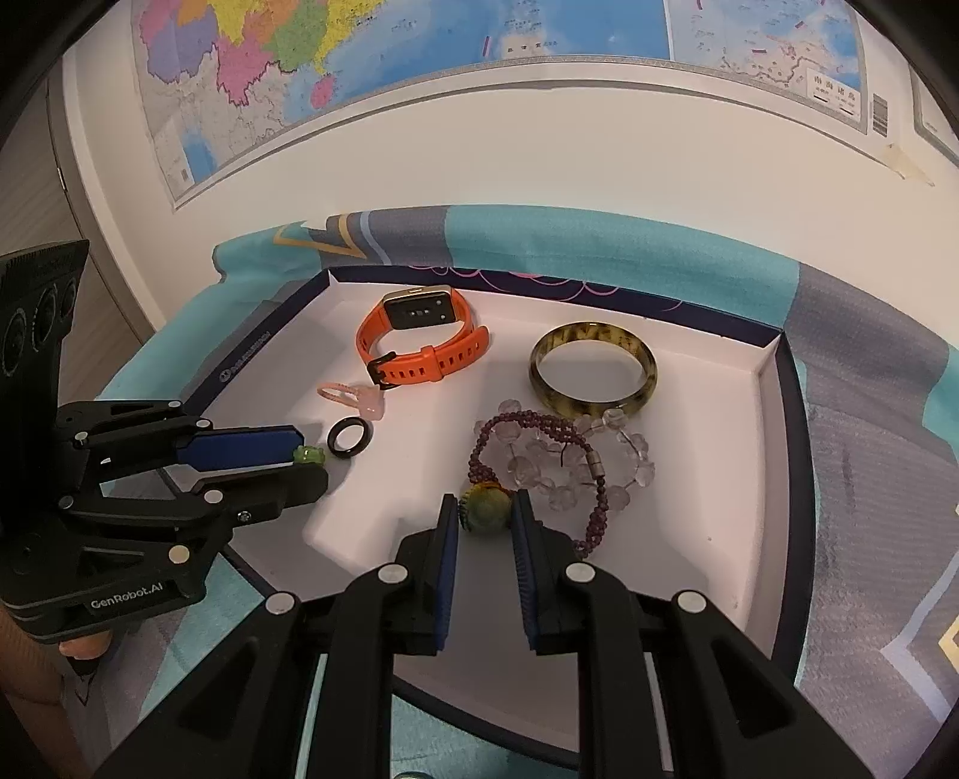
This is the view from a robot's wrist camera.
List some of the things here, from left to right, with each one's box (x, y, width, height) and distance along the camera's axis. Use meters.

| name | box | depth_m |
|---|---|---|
| pink hair clip | [316, 382, 68, 39] | 0.177 |
| orange smart watch | [356, 286, 133, 104] | 0.206 |
| dark red beaded bracelet | [468, 410, 140, 149] | 0.140 |
| green bangle bracelet | [529, 322, 129, 97] | 0.151 |

